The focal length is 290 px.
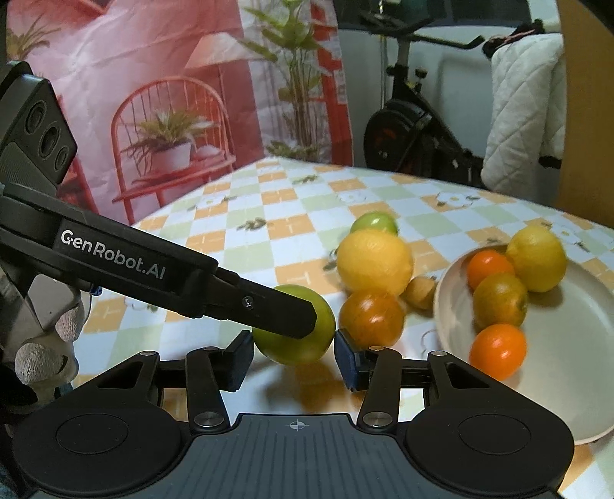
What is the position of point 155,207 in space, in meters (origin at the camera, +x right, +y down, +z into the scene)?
(-0.504, -0.221, 0.930)

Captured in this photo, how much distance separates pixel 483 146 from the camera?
1026 mm

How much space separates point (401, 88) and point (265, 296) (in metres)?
1.29

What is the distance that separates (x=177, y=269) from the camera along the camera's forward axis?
0.252ft

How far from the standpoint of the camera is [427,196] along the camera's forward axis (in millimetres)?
383

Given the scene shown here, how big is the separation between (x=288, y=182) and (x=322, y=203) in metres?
0.13

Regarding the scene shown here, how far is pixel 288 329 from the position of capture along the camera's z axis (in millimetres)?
127

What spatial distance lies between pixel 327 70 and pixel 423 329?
1.10 meters

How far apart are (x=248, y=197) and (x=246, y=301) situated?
0.38 m

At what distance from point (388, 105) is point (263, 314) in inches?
52.58

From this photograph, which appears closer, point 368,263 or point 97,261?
point 97,261

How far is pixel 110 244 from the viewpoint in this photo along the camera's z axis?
6.5 centimetres

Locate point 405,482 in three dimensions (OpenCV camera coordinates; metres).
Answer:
(0.019, 0.038, 0.037)

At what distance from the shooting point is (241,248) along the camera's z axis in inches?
12.95

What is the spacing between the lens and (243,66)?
0.80 metres

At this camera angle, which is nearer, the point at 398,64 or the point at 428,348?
the point at 428,348

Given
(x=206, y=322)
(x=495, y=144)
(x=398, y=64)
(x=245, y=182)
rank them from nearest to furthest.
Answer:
(x=206, y=322)
(x=245, y=182)
(x=495, y=144)
(x=398, y=64)

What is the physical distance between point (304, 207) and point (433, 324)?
0.26 metres

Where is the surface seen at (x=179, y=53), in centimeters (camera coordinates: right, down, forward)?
(-38.2, -70.5, 68.5)

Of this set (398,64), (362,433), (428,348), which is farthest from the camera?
(398,64)

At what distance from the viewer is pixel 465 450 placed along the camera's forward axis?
0.136ft

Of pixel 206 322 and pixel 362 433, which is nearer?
pixel 362 433

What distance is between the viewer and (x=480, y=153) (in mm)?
1060
